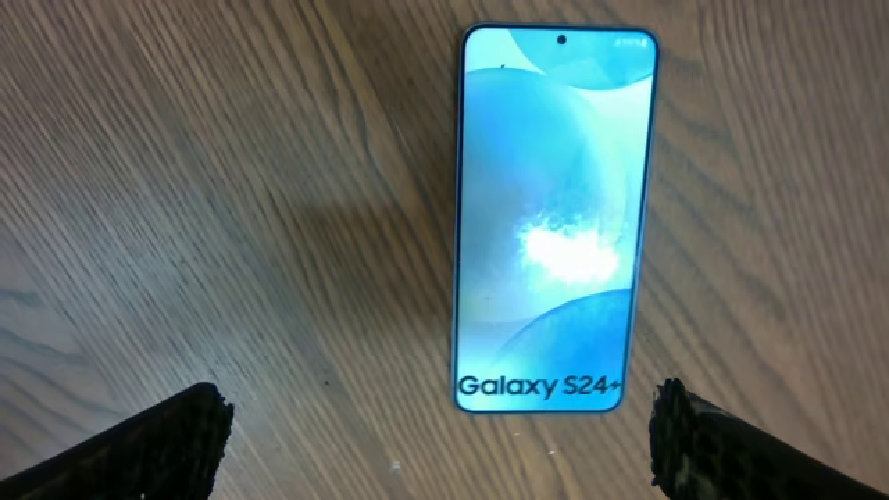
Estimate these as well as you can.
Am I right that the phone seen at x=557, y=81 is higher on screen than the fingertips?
yes
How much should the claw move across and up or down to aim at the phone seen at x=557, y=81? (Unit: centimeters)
right by 4.3 centimetres / up by 5.5 centimetres
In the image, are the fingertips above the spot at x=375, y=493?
yes
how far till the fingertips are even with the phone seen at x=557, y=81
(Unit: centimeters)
11.0 centimetres
